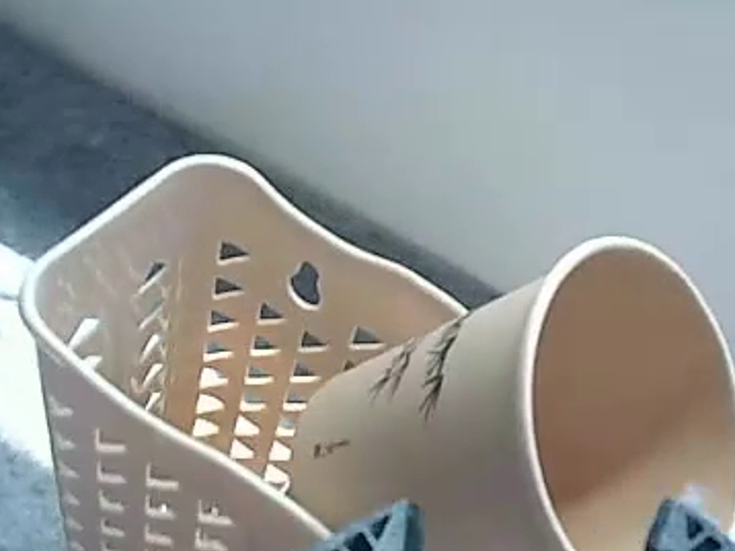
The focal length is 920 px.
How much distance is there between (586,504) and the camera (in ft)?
0.73

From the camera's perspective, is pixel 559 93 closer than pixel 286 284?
No

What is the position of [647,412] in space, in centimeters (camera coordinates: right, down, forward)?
(6.7, 3.3, 21.6)

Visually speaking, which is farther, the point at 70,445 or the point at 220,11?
the point at 220,11

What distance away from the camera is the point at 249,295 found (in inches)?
11.01

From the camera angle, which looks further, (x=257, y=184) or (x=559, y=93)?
(x=559, y=93)

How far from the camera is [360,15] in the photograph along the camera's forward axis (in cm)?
41.1

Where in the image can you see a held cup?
[520,434]

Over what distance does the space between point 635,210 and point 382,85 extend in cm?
12.6

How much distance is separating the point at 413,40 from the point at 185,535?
0.808ft

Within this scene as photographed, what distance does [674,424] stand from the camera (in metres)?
0.21

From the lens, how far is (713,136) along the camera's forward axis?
0.36m

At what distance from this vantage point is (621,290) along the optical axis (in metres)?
0.21

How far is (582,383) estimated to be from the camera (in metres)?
0.23

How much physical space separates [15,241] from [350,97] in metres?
0.16

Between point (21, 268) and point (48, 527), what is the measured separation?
12.1cm

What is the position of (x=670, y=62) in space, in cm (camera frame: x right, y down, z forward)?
(11.7, -8.2, 35.5)

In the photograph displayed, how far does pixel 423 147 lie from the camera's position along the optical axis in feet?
1.43
